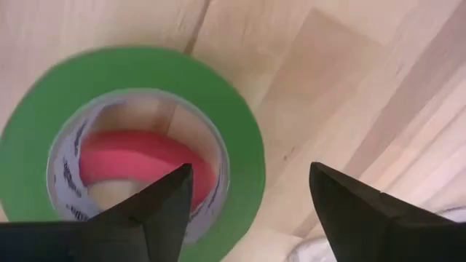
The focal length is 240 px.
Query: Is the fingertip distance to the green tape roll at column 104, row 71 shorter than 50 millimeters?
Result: no
